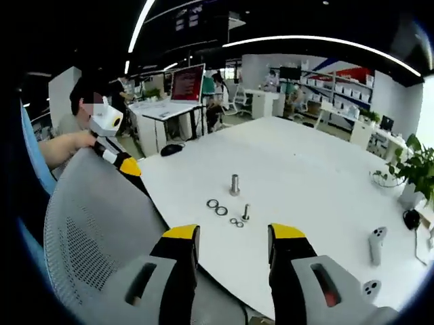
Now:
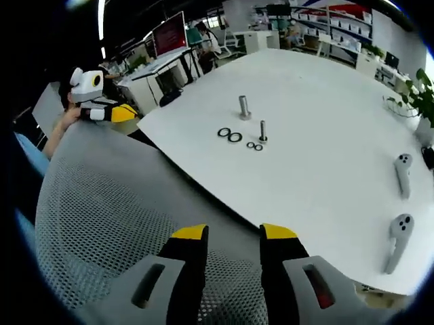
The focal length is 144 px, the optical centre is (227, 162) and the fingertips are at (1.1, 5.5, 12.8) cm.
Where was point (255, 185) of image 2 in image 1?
[230, 257]
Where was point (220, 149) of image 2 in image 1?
[206, 219]
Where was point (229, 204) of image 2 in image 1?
[206, 268]
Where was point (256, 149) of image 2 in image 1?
[238, 226]
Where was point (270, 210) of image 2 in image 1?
[243, 282]
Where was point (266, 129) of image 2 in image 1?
[249, 211]
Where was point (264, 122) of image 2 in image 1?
[248, 206]
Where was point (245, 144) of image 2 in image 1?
[229, 219]
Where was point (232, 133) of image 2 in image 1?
[219, 206]
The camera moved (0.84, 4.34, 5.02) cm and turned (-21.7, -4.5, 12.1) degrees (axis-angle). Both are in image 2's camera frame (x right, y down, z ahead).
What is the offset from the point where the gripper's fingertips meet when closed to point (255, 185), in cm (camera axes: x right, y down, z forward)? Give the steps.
Same point in image 1: (230, 257)
Lens distortion: too large to triangulate
Depth ≈ 26.3 cm
Right of the camera ≈ 5.1 cm
Down from the camera ≈ 4.4 cm
Offset = (right, down, depth) − fingertips = (5.1, 4.4, 26.3) − (1.1, 5.5, 12.8) = (4.0, -1.1, 13.5) cm
Is that point where the fingertips would close? no
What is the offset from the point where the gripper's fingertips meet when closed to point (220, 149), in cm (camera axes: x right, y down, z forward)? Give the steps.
Same point in image 1: (206, 219)
Lens distortion: too large to triangulate
Depth ≈ 33.3 cm
Right of the camera ≈ -1.8 cm
Down from the camera ≈ -2.9 cm
Offset = (right, down, depth) − fingertips = (-1.8, -2.9, 33.3) − (1.1, 5.5, 12.8) = (-2.9, -8.4, 20.5) cm
Is that point where the fingertips would close? no
